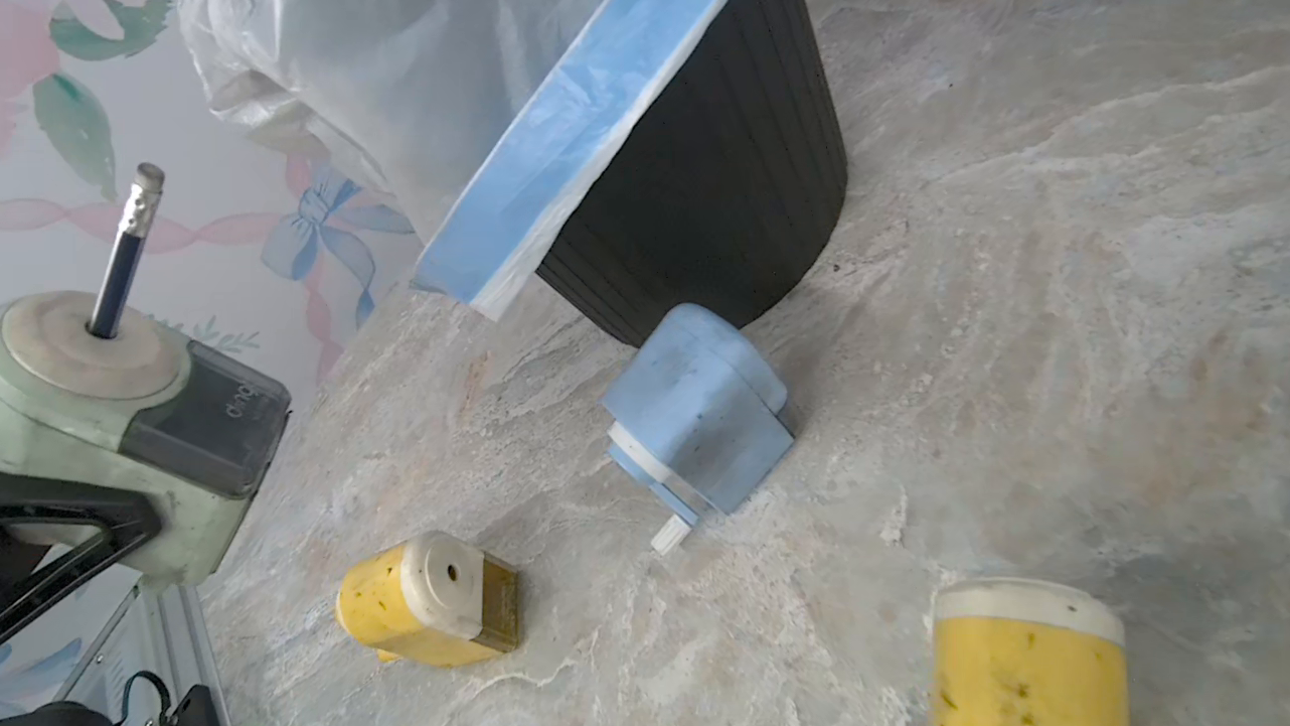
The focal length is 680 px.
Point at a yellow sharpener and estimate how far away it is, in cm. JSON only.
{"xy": [426, 603], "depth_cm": 33.8}
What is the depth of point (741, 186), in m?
0.317
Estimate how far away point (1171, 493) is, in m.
0.246
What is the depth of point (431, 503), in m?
0.487
